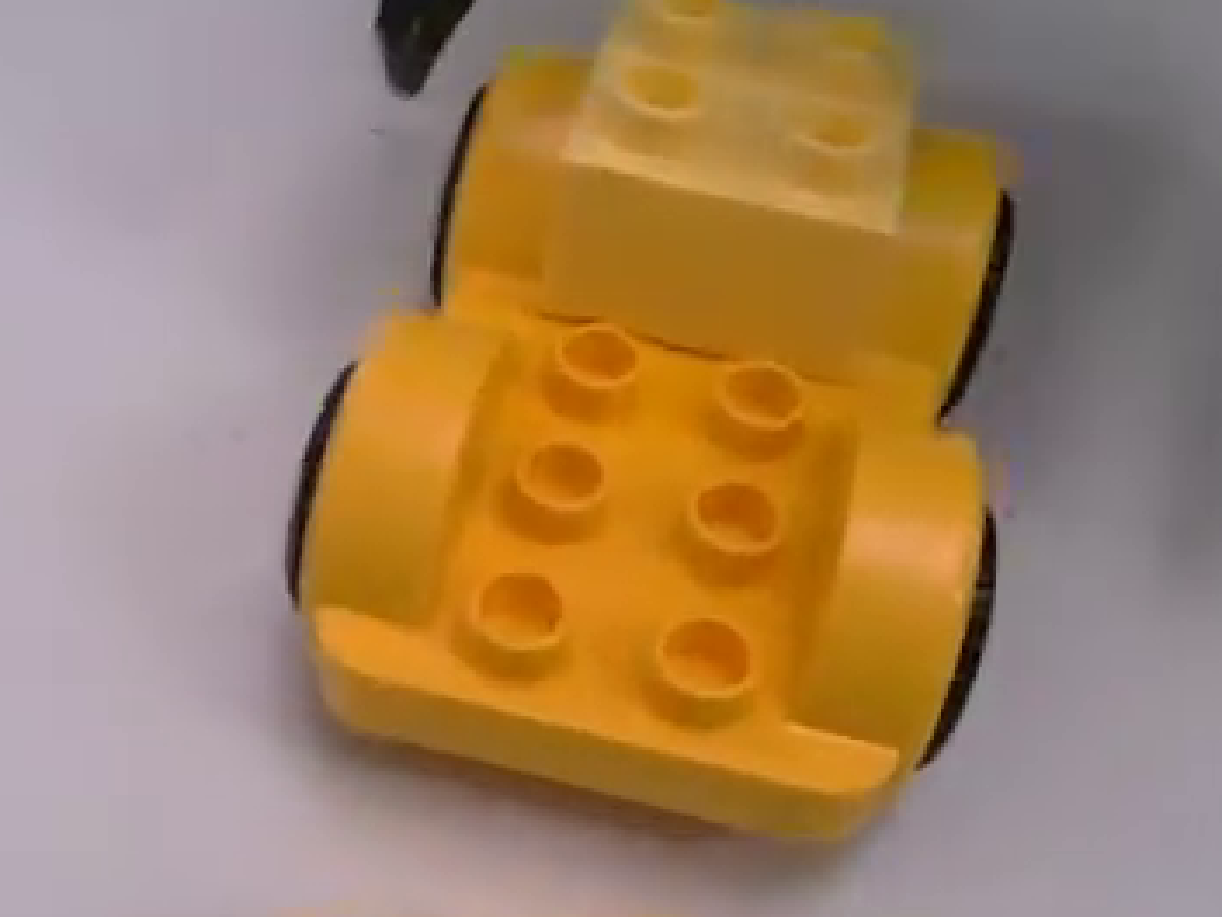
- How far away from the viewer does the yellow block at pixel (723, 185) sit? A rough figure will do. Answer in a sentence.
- The camera is 5 inches from the yellow block at pixel (723, 185).
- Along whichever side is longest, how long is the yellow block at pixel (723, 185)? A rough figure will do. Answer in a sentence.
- It comes to about 2 inches.
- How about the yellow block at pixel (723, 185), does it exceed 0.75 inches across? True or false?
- true
